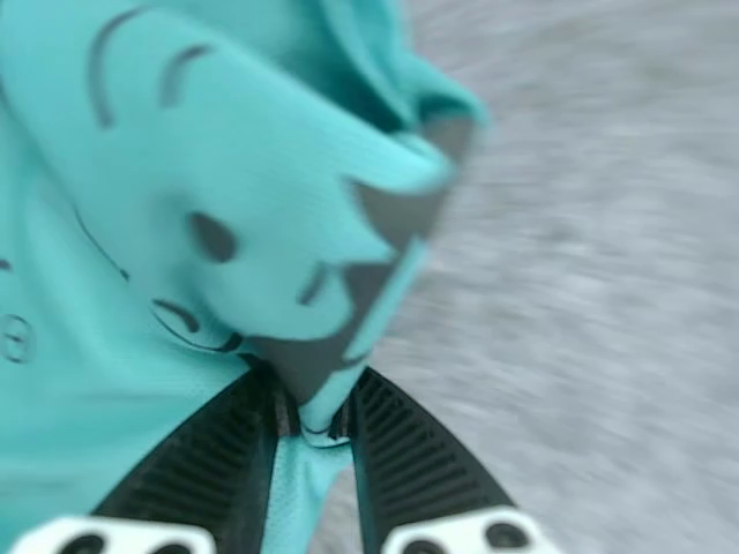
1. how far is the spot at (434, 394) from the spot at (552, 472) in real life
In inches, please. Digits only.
1.6
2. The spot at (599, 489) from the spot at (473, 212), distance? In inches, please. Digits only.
3.4
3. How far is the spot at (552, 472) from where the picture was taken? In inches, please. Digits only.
5.9
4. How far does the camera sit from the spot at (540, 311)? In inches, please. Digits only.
5.7
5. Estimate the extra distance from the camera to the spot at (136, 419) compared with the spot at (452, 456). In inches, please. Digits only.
1.7
